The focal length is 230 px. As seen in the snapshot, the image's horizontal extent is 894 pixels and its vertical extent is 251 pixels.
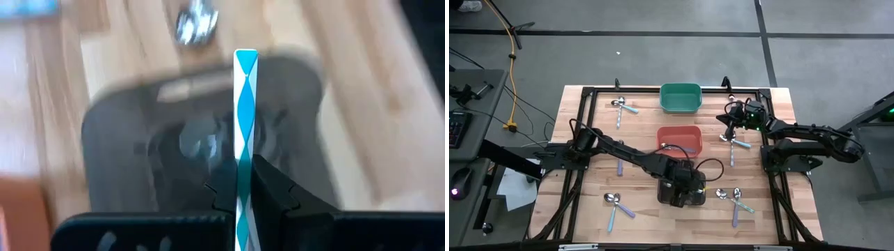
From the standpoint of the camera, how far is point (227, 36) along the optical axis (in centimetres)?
21.1

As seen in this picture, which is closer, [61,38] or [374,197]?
[374,197]

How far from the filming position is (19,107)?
0.201 m

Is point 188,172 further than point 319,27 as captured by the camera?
No

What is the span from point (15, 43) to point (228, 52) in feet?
0.659

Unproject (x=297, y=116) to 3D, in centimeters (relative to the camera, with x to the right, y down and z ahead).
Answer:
(6.5, -1.0, 19.9)

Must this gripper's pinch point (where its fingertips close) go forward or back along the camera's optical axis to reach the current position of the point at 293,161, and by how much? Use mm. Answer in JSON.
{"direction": "forward", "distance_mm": 84}

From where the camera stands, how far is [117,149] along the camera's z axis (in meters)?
0.196

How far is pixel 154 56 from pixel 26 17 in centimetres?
13.1

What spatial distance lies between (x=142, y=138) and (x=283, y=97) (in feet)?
0.427

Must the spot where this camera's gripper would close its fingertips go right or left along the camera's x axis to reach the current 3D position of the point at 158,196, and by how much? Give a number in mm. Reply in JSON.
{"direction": "left", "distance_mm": 66}

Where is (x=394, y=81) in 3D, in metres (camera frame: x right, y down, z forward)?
(0.156, -0.042, 0.204)

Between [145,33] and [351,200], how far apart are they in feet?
0.777

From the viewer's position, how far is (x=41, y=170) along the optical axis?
19.3 centimetres

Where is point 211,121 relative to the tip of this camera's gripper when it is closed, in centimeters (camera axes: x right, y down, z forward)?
(-2.1, -2.4, 9.0)

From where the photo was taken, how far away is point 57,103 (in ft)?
0.663

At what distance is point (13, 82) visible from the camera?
205mm

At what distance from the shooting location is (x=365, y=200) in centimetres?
18.9

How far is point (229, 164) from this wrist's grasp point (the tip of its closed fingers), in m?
0.019

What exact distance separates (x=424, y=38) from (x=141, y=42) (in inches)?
10.47

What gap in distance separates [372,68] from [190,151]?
184 mm

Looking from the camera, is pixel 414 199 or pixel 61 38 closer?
pixel 414 199

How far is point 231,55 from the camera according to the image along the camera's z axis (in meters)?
0.209

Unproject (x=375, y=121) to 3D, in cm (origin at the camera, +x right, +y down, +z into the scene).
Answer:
(13.5, -0.5, 19.9)

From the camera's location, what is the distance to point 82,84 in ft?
0.671
